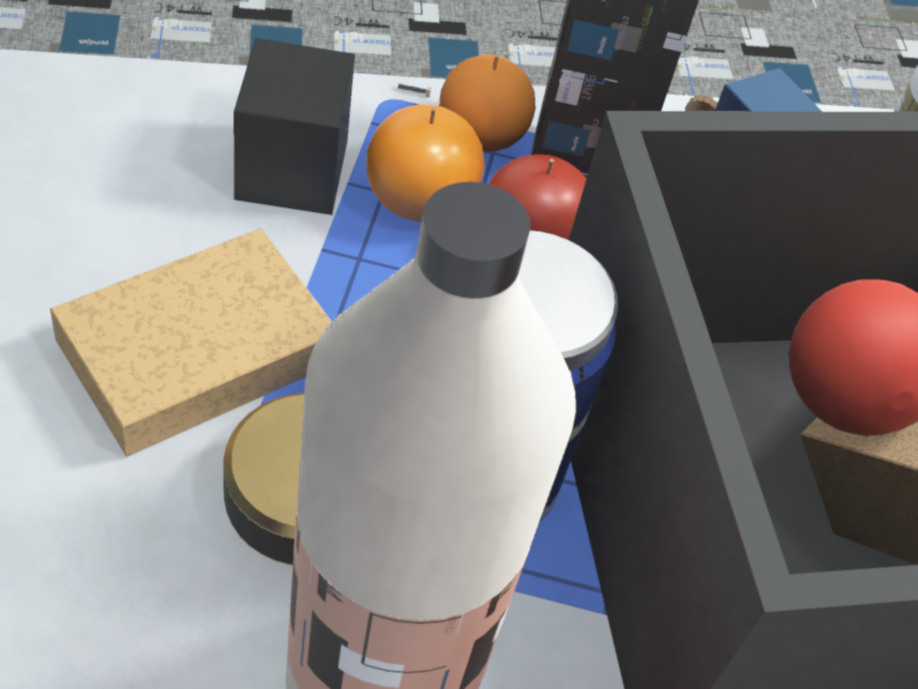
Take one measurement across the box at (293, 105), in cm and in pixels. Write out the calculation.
Physical size ~ 9.6 cm
Edges: (278, 205), (303, 45)
Apparent size = sqrt((303 - 278)**2 + (205 - 45)**2) = 162 px
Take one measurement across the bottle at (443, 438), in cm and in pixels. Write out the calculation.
Physical size ~ 8.4 cm
Edges: (303, 429), (564, 447)
Apparent size = sqrt((564 - 303)**2 + (447 - 429)**2) = 262 px
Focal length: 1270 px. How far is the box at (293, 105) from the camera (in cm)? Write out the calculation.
Distance from the camera = focal length * physical size / apparent size = 1270 * 9.6 / 162 = 75.3 cm
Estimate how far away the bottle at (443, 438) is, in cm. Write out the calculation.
Distance from the camera = focal length * physical size / apparent size = 1270 * 8.4 / 262 = 40.7 cm
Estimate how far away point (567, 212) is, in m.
0.723
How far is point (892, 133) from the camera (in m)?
0.624
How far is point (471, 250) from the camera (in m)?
0.343
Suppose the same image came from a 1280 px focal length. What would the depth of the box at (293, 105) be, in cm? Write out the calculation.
Distance from the camera = focal length * physical size / apparent size = 1280 * 9.6 / 162 = 75.9 cm
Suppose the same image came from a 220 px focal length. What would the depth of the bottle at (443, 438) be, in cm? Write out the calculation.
Distance from the camera = focal length * physical size / apparent size = 220 * 8.4 / 262 = 7.1 cm
